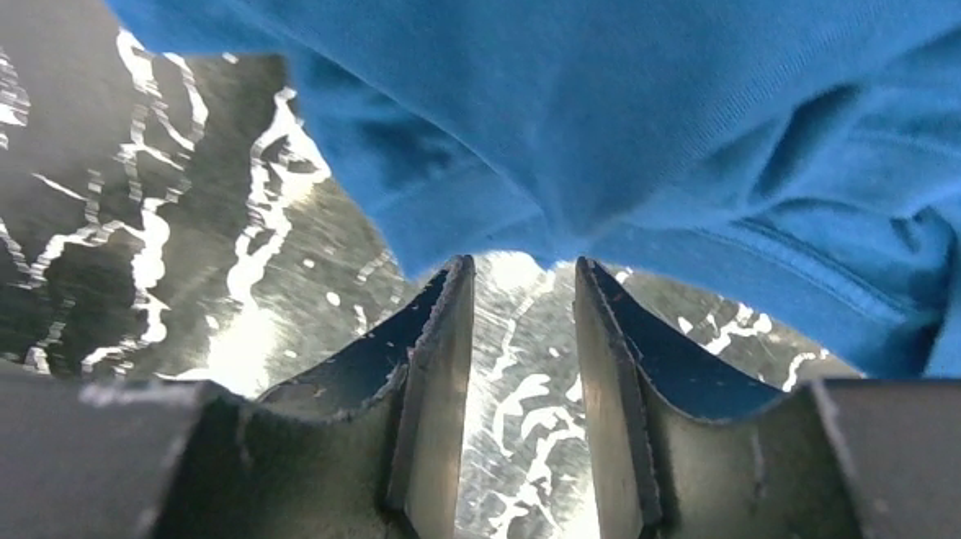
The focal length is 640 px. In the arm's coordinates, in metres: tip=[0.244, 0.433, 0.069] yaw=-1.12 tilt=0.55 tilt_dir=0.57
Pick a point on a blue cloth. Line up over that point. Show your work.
Blue cloth: pixel (713, 40)
Going straight down, the gripper lands at: (533, 211)
Offset right in the picture ≈ 0.036 m
Offset up in the picture ≈ 0.055 m
Picture right, in the arm's axes = (cos(yaw), sin(yaw)) = (cos(-1.12), sin(-1.12)) = (0.436, -0.900)
Picture up, in the arm's axes = (-sin(yaw), cos(yaw)) = (0.900, 0.436)
Move = offset right × picture right + offset up × picture up = 0.036 × (0.436, -0.900) + 0.055 × (0.900, 0.436) = (0.065, -0.008) m
Target = tip + move = (0.244, 0.433) + (0.065, -0.008) = (0.309, 0.425) m
Distance to move = √(0.065² + (-0.008)²) = 0.065 m
Already lined up (within 0.02 m)? 0.065 ≥ 0.02, so no
